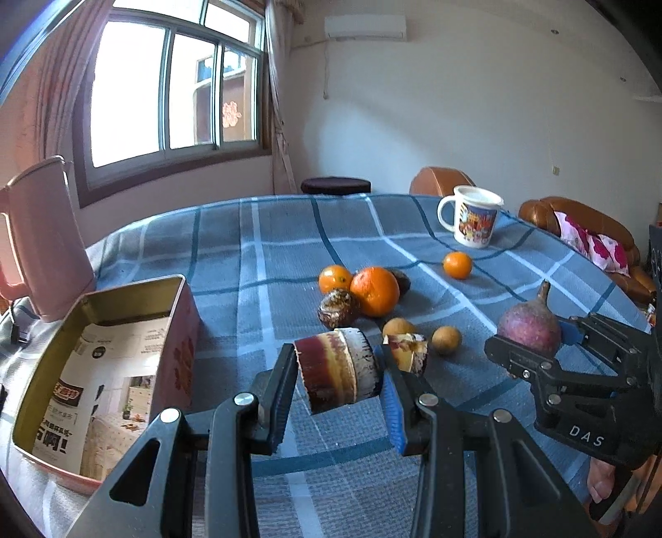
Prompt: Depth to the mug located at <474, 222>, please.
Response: 39.2 cm

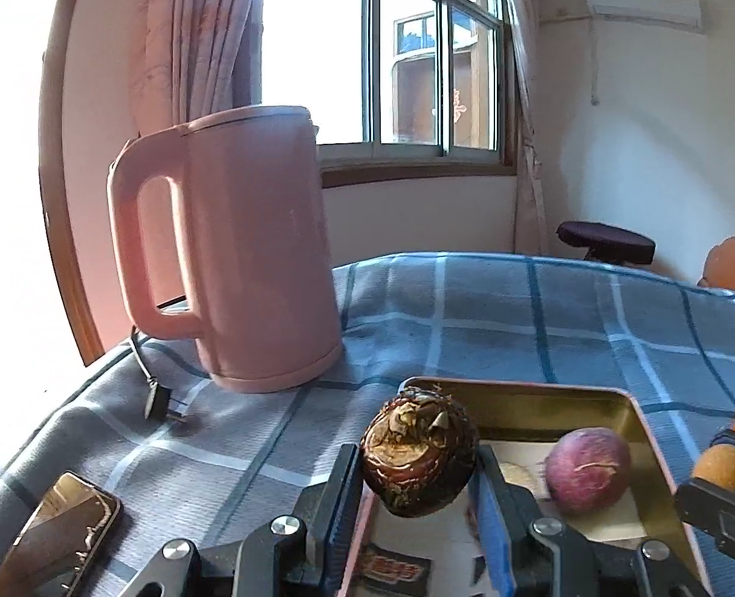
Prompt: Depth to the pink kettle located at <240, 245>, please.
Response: 26.9 cm

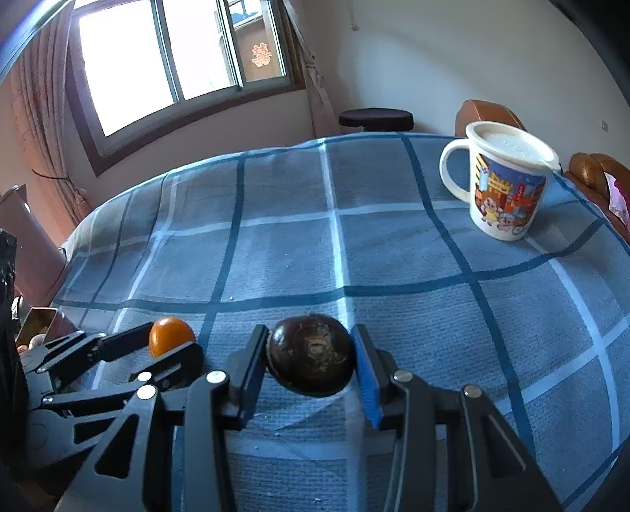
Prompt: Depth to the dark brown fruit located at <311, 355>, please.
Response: 9.7 cm

